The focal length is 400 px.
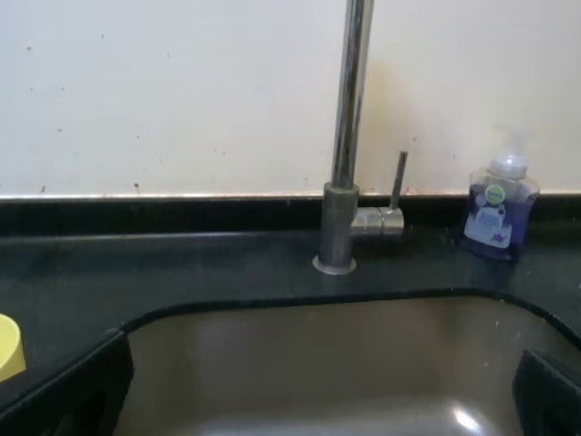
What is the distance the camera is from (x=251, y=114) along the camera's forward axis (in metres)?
0.47

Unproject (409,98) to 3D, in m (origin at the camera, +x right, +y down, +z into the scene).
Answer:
(0.150, -0.150, 0.487)

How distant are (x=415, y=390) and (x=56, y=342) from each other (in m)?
0.35

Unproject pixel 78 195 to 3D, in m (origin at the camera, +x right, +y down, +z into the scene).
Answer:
(-0.247, -0.026, 0.483)

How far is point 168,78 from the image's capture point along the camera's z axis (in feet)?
1.45

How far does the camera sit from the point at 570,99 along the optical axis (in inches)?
20.15

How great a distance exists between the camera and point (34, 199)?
0.47 metres

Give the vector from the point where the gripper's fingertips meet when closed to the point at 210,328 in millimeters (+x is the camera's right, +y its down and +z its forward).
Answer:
(-84, 74, 284)

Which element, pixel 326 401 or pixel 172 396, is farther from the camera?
pixel 326 401

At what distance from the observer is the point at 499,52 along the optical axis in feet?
1.56

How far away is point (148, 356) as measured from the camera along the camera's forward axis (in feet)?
1.18

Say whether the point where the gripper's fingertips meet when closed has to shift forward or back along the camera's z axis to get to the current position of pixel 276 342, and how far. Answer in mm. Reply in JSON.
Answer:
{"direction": "forward", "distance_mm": 295}

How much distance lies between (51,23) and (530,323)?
56.8cm

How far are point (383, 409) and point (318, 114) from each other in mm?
344

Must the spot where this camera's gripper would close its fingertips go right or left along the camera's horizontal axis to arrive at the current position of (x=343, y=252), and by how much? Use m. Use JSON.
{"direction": "right", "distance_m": 0.049}

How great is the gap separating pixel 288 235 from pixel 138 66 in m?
0.25

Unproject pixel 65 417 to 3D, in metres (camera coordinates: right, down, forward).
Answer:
(-0.045, 0.040, 0.083)

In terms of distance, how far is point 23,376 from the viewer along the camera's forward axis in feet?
0.24

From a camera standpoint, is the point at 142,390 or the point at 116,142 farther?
the point at 116,142

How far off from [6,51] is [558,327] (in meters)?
0.61

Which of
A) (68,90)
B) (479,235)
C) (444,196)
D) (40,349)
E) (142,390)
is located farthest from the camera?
(444,196)

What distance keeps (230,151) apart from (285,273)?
0.533 ft

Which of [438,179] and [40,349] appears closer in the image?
[40,349]

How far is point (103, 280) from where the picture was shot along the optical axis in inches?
16.28

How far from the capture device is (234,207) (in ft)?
1.64

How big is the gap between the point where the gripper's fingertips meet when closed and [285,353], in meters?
0.32

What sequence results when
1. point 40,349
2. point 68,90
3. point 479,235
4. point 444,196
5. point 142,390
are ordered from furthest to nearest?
point 444,196, point 479,235, point 68,90, point 142,390, point 40,349
